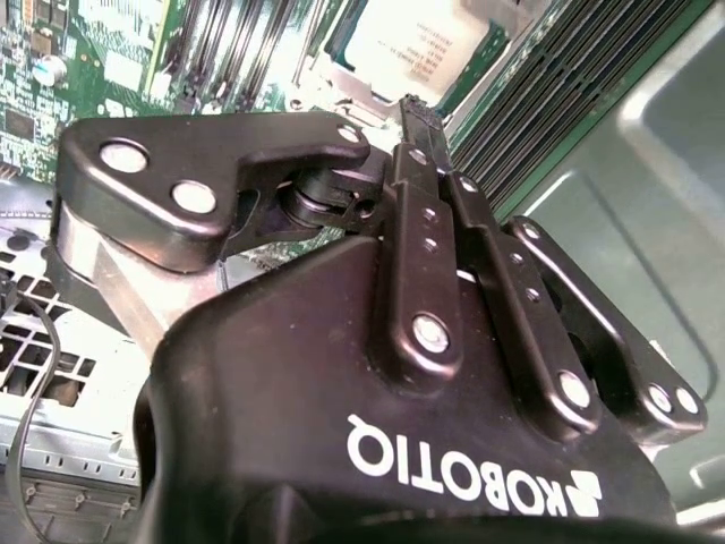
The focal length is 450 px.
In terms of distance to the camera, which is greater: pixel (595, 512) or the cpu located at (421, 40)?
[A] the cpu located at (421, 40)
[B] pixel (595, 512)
[A] the cpu located at (421, 40)
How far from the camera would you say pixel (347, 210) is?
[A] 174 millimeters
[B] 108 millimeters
[B] 108 millimeters
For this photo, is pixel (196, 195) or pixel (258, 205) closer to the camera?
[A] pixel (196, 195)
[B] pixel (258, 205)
[A] pixel (196, 195)
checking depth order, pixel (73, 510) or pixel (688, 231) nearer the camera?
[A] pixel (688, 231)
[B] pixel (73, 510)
[A] pixel (688, 231)
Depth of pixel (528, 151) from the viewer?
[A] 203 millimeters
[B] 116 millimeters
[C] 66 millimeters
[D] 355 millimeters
[A] 203 millimeters
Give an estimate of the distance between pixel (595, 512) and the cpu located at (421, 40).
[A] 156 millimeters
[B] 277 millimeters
[A] 156 millimeters
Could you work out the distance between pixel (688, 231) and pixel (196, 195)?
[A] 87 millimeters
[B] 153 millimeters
[B] 153 millimeters
